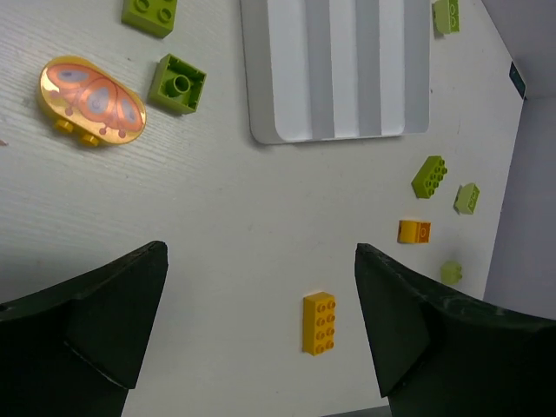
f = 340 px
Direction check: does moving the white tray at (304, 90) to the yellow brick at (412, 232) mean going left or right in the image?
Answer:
right
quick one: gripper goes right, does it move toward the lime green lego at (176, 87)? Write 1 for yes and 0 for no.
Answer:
0
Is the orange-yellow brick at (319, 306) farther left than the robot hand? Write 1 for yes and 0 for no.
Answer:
0
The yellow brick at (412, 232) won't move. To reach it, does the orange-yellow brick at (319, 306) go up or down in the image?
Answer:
up
